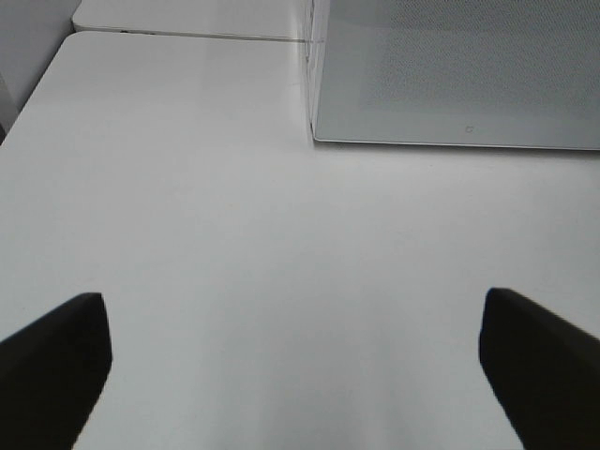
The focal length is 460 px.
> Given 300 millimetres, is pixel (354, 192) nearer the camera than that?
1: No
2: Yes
1
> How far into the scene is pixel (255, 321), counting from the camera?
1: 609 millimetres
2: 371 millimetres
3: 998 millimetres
2
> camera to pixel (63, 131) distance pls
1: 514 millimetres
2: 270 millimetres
1
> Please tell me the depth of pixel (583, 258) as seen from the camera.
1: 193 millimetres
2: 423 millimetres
2
